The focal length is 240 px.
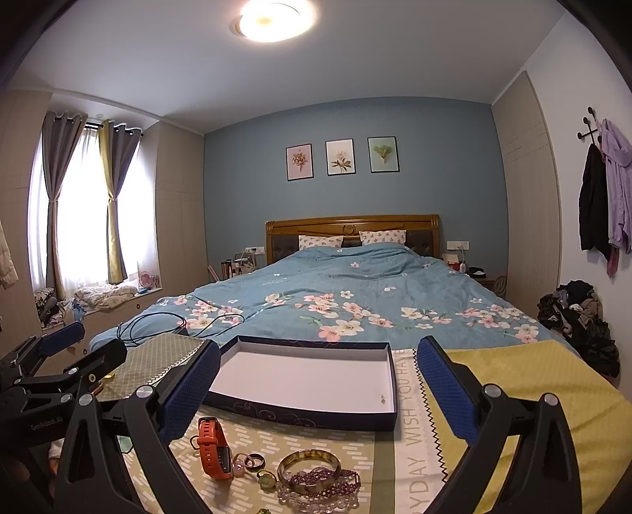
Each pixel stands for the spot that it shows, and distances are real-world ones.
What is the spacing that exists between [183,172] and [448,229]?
306.9 centimetres

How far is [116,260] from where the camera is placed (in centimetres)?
188.6

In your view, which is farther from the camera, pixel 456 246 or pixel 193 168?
pixel 193 168

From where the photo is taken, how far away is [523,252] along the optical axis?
1.71 metres

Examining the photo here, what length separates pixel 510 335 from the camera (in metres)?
0.55

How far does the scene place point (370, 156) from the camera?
2.27 m

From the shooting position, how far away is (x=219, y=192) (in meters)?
2.78

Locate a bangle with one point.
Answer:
(309, 467)

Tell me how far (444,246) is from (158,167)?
3.17 metres

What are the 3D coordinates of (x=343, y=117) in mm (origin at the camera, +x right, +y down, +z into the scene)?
(286, -1719, 2259)

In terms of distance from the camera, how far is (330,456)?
7.98 inches

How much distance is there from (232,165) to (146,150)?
1126mm

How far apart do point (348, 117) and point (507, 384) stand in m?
2.74

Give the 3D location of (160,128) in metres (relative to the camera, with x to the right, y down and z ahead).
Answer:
(-1.775, -1.649, 1.955)

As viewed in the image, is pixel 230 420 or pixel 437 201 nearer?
pixel 230 420

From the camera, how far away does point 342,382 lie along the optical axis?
1.147 feet

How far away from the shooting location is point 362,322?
75.0cm

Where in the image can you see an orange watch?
(213, 449)

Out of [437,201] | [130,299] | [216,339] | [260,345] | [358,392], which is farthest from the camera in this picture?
[437,201]
